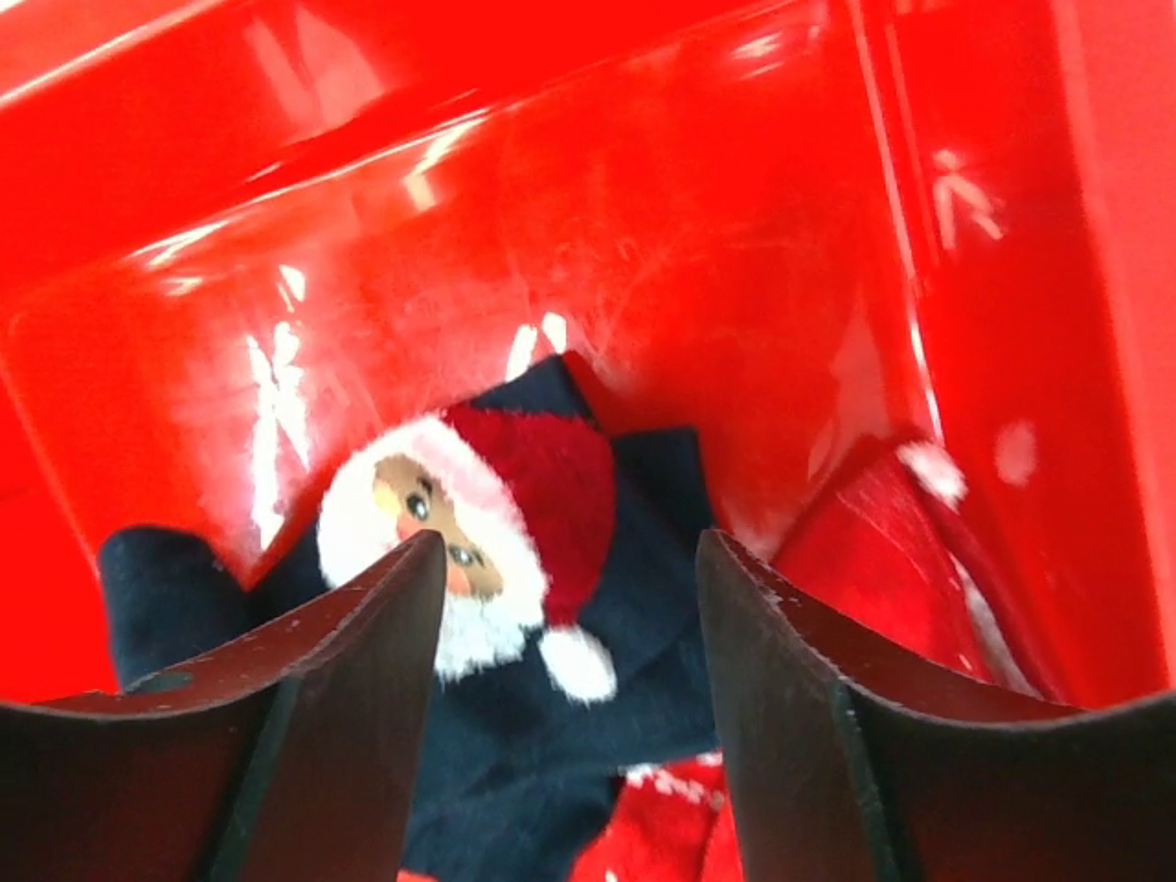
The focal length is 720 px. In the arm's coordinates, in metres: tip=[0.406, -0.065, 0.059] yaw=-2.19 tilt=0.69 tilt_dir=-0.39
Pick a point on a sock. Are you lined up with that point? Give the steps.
Sock: at (554, 644)
Where the gripper would land, going straight down: (581, 525)
Error right in the picture ≈ -0.005 m
Error up in the picture ≈ -0.028 m
Picture right, in the arm's axes = (cos(yaw), sin(yaw)) = (cos(-2.19), sin(-2.19)) = (-0.580, -0.814)
Picture up, in the arm's axes = (-sin(yaw), cos(yaw)) = (0.814, -0.580)
Move = error right × picture right + error up × picture up = -0.005 × (-0.580, -0.814) + (-0.028) × (0.814, -0.580) = (-0.020, 0.020) m
Goal = tip + move = (0.406, -0.065) + (-0.020, 0.020) = (0.386, -0.045) m
Length of the move = √((-0.020)² + 0.020²) = 0.028 m
Lined up (within 0.02 m)? 0.028 ≥ 0.02, so no
